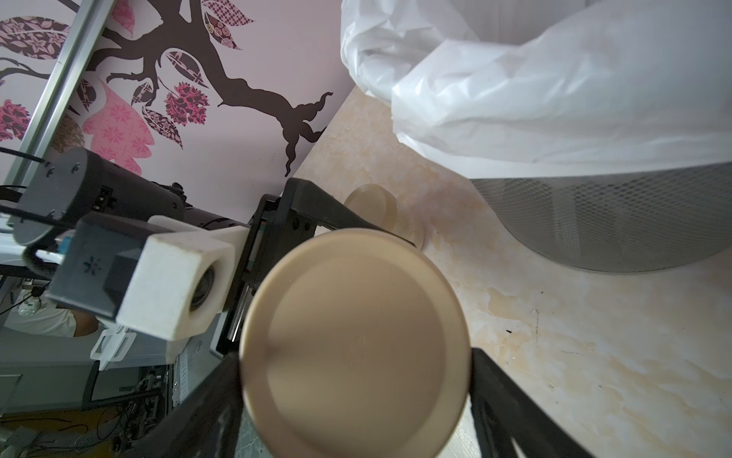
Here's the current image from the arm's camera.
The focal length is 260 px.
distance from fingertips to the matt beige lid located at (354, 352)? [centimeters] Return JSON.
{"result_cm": 1.1}
